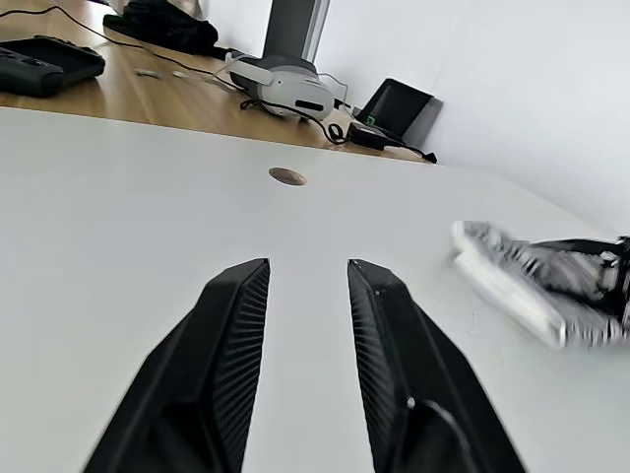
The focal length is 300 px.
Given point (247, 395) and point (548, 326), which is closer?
point (247, 395)

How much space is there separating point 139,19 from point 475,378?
1.088 metres

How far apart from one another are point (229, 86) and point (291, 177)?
42.6cm

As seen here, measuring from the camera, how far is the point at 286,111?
605 millimetres

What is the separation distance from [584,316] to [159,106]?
22.42 inches

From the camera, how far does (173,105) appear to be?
0.462 metres

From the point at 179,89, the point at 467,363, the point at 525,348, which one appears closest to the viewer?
the point at 467,363

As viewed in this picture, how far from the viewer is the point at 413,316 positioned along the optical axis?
6.4 centimetres

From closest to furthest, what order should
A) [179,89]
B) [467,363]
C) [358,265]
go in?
1. [467,363]
2. [358,265]
3. [179,89]

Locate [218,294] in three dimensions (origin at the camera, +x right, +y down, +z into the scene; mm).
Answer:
(-23, 10, 70)

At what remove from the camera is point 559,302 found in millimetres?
266

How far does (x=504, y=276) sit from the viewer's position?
0.280 meters

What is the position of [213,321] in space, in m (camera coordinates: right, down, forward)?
(-0.022, 0.015, 0.063)

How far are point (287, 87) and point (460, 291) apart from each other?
0.507 meters

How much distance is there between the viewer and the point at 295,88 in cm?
59.1

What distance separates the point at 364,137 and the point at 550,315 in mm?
535

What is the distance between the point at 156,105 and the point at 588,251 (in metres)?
0.564

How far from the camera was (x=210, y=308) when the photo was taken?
0.066m

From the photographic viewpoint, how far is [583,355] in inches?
9.91

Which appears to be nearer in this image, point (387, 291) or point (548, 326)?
point (387, 291)

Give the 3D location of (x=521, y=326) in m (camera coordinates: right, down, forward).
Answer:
(0.176, 0.064, 0.258)

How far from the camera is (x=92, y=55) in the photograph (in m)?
0.442

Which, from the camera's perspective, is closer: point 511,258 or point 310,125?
point 511,258
